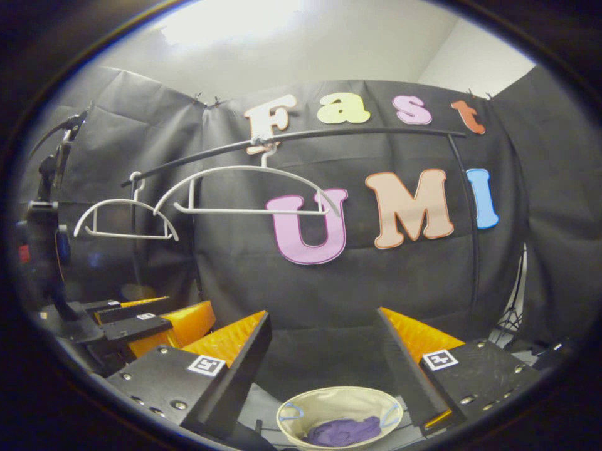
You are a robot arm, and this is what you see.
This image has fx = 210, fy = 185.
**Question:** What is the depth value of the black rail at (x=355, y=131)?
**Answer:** 39.3 centimeters.

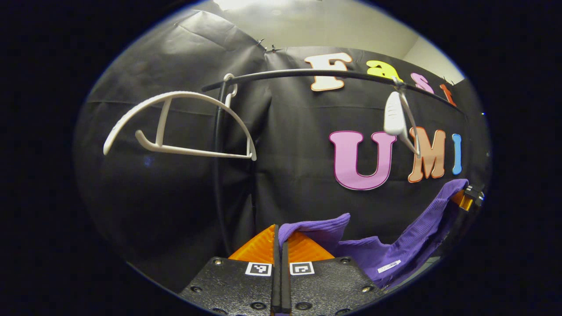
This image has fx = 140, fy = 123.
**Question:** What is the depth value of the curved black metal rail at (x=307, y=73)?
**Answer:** 20.6 centimeters.

